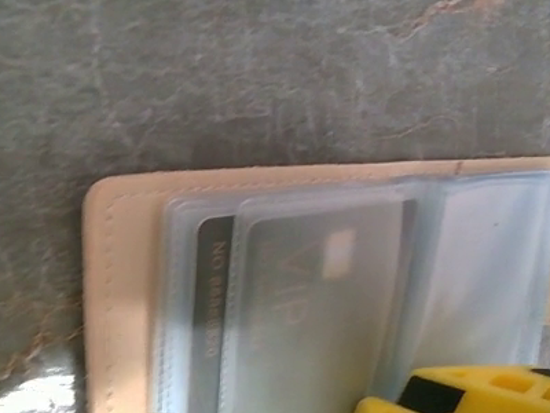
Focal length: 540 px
Between the surface at x=72, y=348 and the surface at x=530, y=102, the one that lies farther from the camera is the surface at x=530, y=102.
The surface at x=289, y=99 lies at roughly 11.8 cm from the camera.
The distance from the camera to the surface at x=138, y=207 is 10.0 cm.
